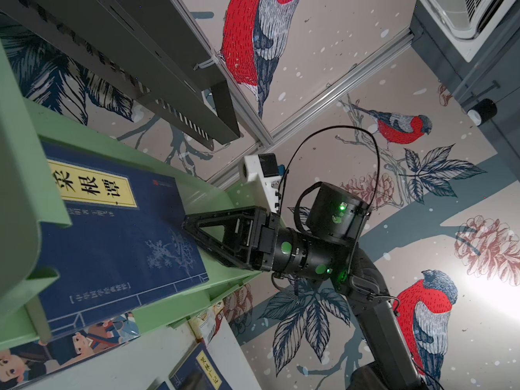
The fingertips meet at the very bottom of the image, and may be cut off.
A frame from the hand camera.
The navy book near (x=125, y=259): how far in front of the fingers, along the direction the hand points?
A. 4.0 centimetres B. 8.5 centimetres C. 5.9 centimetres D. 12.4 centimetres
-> D.
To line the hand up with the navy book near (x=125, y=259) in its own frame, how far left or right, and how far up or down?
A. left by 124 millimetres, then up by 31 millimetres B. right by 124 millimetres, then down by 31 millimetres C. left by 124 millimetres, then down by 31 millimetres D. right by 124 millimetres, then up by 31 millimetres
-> C.
